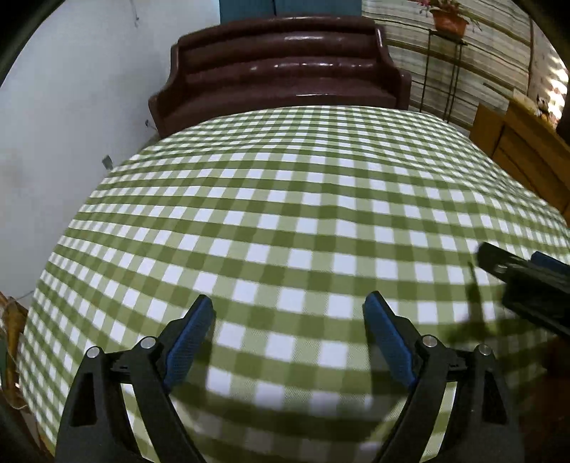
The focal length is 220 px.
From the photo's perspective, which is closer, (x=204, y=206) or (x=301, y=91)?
(x=204, y=206)

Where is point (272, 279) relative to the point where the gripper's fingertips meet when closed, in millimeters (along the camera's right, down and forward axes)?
(-9, -11, -4)

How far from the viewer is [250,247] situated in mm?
142

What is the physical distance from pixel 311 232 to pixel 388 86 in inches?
66.17

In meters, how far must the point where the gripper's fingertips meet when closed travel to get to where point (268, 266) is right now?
0.022

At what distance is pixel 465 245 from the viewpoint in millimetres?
128

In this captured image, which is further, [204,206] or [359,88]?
[359,88]

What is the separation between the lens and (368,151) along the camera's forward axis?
212mm

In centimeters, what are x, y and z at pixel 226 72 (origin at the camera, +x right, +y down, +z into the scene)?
(-49.6, -134.3, 131.6)

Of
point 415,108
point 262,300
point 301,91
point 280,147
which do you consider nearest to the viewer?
point 262,300

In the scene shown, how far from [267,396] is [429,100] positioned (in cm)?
206.4

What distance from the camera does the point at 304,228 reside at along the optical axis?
14.8cm

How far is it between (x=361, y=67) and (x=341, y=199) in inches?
70.09

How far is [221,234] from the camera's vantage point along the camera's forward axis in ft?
0.494

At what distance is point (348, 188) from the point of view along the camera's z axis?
171 mm

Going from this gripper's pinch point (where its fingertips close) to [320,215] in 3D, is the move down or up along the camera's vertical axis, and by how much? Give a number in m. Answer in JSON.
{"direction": "up", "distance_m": 0.052}

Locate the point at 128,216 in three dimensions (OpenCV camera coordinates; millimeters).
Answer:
(-159, -23, 174)

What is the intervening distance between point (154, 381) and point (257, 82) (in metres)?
1.848

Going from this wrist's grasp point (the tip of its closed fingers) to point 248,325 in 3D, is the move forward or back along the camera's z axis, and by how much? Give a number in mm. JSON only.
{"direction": "back", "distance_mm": 21}

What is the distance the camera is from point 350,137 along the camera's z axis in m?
0.245

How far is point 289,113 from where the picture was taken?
32.7 cm

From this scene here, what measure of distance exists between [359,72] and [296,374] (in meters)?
1.898

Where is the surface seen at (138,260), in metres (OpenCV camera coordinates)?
(-0.116, 0.016, 0.140)

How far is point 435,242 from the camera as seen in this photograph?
13.3cm

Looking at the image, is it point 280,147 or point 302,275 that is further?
point 280,147

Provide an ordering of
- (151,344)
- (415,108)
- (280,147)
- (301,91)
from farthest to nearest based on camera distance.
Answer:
(415,108) → (301,91) → (280,147) → (151,344)

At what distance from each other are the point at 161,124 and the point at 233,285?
161.8 centimetres
